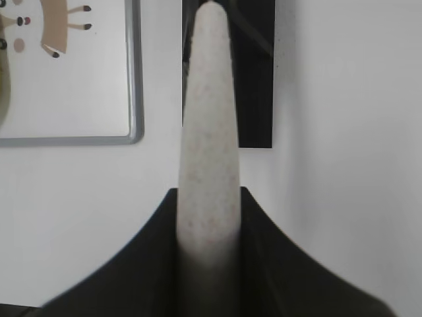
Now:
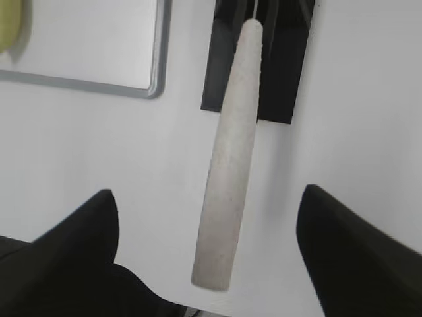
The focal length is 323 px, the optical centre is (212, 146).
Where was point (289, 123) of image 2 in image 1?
[270, 147]
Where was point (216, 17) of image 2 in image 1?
[183, 58]
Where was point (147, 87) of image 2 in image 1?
[127, 134]
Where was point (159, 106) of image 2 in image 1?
[142, 150]
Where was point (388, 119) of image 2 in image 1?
[364, 130]
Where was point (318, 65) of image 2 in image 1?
[287, 89]
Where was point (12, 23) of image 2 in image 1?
out of view
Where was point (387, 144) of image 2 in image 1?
[368, 155]
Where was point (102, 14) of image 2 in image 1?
[74, 72]
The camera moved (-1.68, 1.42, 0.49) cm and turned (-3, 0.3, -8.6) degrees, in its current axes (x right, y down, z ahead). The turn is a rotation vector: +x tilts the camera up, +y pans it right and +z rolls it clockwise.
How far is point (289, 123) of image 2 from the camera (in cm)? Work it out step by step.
Same point in image 1: (270, 147)
Lens distortion: small
Without the rotation = (270, 147) rotated by (3, -0.3, 8.6) degrees = (269, 139)
Shift in x = 269 - 289 = -20 px
Pixels from centre = 269 - 212 = 57 px
Depth = (focal length · move right - pixels from centre · move ahead) / shift = (323 · (-1.68) - 57 · 0.49) / (-20) = (-542.64 - 27.93) / (-20) = -570.57 / (-20) = 28.5 cm
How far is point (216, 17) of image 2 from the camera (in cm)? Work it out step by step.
Same point in image 1: (183, 58)
Lens distortion: small
Without the rotation = (183, 58) rotated by (3, -0.3, 8.6) degrees = (196, 36)
Shift in x = 196 - 216 = -20 px
Pixels from centre = 196 - 212 = -16 px
Depth = (focal length · move right - pixels from centre · move ahead) / shift = (323 · (-1.68) - (-16) · 0.49) / (-20) = (-542.64 - (-7.84)) / (-20) = -534.8 / (-20) = 26.7 cm
